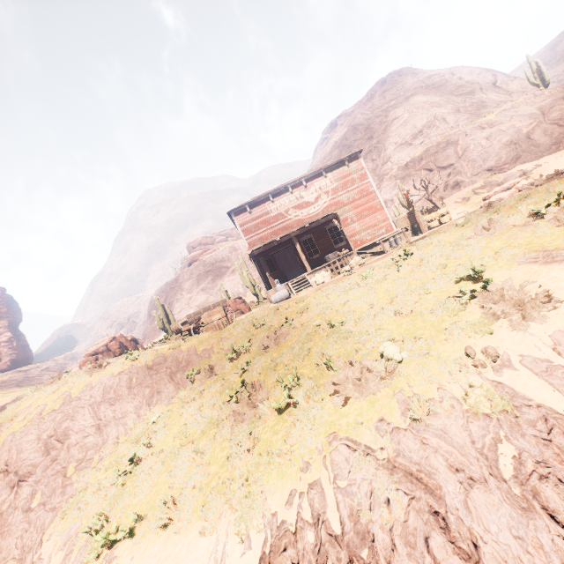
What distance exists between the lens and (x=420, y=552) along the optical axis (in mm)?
3594

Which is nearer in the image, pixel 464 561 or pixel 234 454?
pixel 464 561

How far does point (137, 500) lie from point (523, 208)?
14.0 metres

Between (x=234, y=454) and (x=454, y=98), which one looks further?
(x=454, y=98)

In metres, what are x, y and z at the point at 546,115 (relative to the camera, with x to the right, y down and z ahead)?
(24.39, -15.38, 25.97)

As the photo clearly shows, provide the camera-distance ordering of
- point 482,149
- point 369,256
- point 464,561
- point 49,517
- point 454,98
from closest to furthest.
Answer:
point 464,561, point 49,517, point 369,256, point 482,149, point 454,98

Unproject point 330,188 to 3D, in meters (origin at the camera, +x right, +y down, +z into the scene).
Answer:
(3.40, -6.64, 19.94)

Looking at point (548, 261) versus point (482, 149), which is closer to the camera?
point (548, 261)

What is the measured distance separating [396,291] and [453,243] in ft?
10.2

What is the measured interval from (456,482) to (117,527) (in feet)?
23.8

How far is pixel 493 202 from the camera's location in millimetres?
12320

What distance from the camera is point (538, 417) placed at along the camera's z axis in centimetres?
405

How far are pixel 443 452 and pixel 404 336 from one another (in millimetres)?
2711

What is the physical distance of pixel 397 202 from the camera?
3494 centimetres

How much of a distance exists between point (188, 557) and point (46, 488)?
272 inches

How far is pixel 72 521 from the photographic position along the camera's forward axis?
7.67 metres

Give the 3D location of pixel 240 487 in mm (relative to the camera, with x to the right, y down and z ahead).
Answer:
(-804, 3953, 5418)

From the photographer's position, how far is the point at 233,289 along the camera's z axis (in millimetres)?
47719

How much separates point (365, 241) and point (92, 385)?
17.6 metres

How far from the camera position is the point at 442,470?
13.4 ft

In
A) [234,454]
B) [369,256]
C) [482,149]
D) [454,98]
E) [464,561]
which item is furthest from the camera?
[454,98]

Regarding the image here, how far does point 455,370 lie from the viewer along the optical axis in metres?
5.13

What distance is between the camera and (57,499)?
8406mm
